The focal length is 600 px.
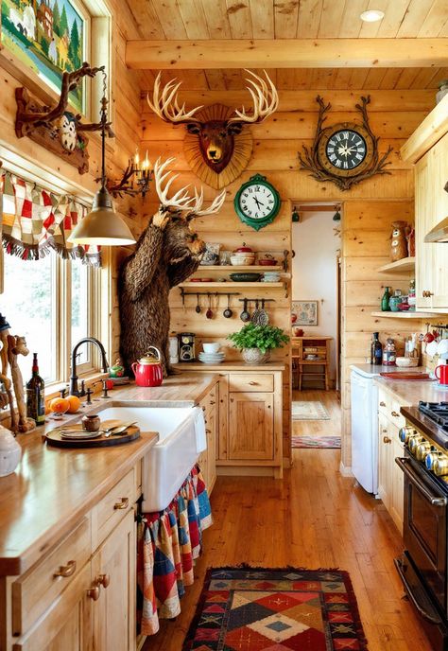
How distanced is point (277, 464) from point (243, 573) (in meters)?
1.75

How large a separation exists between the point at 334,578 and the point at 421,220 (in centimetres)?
236

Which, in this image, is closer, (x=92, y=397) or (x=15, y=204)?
(x=15, y=204)

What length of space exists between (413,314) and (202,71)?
2.52 m

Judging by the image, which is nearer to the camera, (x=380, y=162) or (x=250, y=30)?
(x=250, y=30)

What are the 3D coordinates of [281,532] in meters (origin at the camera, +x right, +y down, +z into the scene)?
(0.36, 1.30, 3.78)

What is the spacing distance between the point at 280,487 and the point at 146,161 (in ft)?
8.68

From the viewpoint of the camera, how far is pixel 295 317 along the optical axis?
10.5 meters

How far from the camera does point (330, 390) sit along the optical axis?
401 inches

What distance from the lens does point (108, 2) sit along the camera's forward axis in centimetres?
365

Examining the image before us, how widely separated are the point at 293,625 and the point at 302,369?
7.81 metres

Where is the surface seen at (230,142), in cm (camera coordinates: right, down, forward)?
(5, -152, 500)

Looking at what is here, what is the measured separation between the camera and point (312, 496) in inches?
177

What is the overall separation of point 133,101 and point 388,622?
3976mm

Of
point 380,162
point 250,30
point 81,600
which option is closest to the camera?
point 81,600

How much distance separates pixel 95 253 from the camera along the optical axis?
145 inches

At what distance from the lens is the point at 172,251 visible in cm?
415

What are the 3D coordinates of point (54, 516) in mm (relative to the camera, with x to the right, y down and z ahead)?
(-388, 436, 1373)

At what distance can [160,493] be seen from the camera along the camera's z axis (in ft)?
7.48

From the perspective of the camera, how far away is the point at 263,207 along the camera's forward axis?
506 cm

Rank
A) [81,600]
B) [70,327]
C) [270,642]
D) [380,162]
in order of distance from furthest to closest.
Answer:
[380,162] → [70,327] → [270,642] → [81,600]

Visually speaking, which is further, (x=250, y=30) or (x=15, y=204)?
(x=250, y=30)

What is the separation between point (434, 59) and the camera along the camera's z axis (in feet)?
13.7
